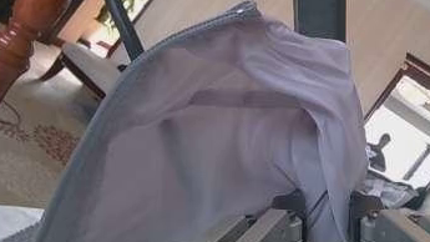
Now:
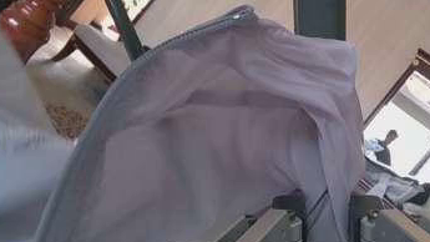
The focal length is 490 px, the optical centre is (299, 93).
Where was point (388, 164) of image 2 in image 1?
[381, 168]
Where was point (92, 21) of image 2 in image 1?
[80, 38]
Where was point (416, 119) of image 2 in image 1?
[409, 121]
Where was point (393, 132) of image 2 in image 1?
[386, 136]
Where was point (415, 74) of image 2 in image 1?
[405, 78]
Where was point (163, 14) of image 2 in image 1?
[153, 25]
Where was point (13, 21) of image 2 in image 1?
out of view
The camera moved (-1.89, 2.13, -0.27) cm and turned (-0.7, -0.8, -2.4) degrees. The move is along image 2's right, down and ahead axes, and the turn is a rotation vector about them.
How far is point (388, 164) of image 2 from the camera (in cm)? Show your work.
In image 1: (381, 168)
Lens distortion: small
Without the rotation = (381, 168) rotated by (0.7, 0.8, 2.4) degrees = (385, 166)
Shift in x = 385 - 388 = -3 px, too small to triangulate
Depth ~ 360.4 cm
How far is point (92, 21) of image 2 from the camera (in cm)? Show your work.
In image 1: (80, 38)
Lens distortion: small
Without the rotation = (80, 38) rotated by (0.7, 0.8, 2.4) degrees = (90, 23)
Shift in x = 90 - 92 = -2 px, too small to triangulate
Depth ~ 573.0 cm
